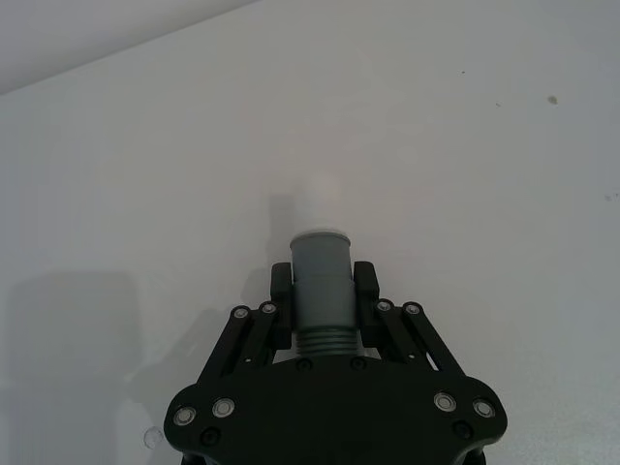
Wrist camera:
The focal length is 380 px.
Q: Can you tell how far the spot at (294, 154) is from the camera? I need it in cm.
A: About 20.6 cm.
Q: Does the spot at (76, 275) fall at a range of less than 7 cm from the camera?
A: No.
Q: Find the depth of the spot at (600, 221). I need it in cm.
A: About 19.8 cm.
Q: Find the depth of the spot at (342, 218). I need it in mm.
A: About 192 mm.
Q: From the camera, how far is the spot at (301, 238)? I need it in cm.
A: About 16.7 cm.
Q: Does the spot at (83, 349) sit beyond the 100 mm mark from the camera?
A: Yes.
